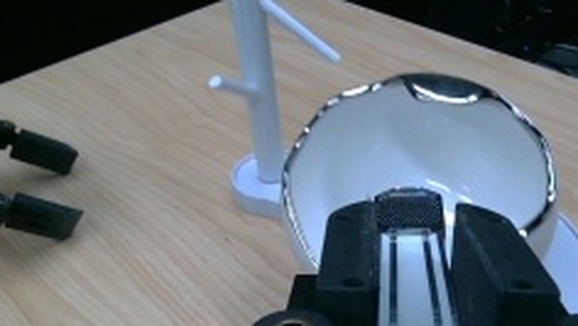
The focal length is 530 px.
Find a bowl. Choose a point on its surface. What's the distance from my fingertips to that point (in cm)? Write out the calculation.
Where the fingertips would meet: pixel (413, 271), depth ≈ 11.2 cm
Bowl: pixel (420, 128), depth ≈ 30.6 cm
Ahead = object depth − fingertip depth = 30.6 − 11.2 = 19.4 cm
Right of the fingertips ≈ 2.0 cm
Down from the fingertips ≈ -6.8 cm
Total distance = √(ahead² + right² + down²) = √(19.4² + 2.0² + (-6.8)²) = 20.7 cm
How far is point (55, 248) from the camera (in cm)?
34.6
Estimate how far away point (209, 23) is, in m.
0.595
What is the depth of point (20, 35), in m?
0.874
